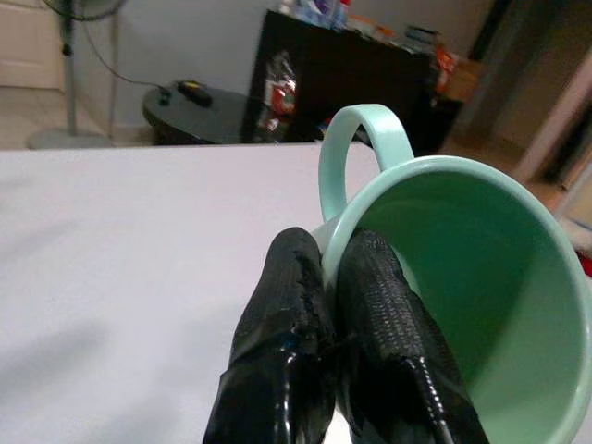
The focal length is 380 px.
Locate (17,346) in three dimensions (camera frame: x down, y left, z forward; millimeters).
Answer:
(79, 174, 233)

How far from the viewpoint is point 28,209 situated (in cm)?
33.5

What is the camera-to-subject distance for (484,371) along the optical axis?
0.360ft

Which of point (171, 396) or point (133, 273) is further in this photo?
point (133, 273)

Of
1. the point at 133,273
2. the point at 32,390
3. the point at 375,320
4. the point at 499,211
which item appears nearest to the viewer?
the point at 375,320

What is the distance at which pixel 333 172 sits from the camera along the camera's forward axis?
150 millimetres

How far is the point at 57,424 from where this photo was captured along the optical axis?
0.671 feet

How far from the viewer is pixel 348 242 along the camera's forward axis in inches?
3.25

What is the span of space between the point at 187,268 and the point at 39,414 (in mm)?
144

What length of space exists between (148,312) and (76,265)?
0.249 feet

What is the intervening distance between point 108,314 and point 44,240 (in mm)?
99

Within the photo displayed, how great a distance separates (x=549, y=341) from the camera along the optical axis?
0.10m

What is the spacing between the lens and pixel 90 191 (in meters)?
0.38

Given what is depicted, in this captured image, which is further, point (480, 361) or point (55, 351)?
point (55, 351)

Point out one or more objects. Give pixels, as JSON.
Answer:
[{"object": "pale green mug", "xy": [462, 306]}]

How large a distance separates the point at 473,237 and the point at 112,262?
0.29 metres

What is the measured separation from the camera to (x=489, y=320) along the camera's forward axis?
0.12 meters

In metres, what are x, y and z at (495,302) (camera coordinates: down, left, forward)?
(0.026, -0.062, 0.116)
